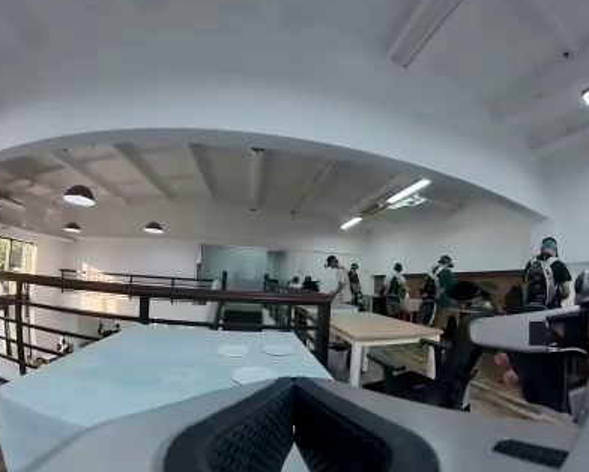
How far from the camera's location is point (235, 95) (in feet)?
5.498

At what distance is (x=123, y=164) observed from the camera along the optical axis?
4.473m

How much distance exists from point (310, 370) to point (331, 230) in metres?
6.121

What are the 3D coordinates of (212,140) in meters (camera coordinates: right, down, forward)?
(-0.636, -0.764, 1.701)

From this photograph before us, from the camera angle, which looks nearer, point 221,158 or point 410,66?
point 410,66

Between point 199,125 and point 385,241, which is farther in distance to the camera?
point 385,241

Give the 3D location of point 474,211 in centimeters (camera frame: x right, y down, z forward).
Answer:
(378.2, -62.0, 415.3)

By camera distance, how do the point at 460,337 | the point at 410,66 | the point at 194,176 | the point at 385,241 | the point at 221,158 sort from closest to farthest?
1. the point at 460,337
2. the point at 410,66
3. the point at 221,158
4. the point at 194,176
5. the point at 385,241

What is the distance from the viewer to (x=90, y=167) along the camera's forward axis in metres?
4.294

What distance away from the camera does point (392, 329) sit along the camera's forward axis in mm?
1613

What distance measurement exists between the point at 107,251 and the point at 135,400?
6820 millimetres

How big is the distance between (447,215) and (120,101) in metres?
6.049

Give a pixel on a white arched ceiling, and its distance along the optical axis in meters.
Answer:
(262, 93), 1.724 meters

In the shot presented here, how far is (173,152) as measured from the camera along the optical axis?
4516mm

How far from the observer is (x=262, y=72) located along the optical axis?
5.813ft

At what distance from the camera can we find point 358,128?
182.8 centimetres

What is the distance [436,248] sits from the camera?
502.0cm

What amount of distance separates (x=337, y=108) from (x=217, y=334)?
193.4cm
